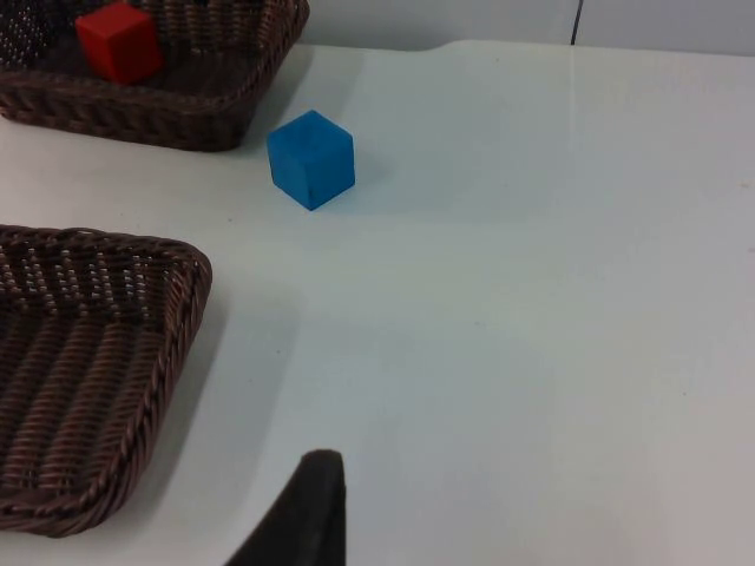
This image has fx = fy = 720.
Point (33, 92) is 2 inches above the table.
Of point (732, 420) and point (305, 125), point (732, 420) is lower.
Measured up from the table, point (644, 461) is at 0 inches.
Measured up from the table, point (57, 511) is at 2 inches.
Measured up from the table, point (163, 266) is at 2 inches.
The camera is 15 inches above the table.
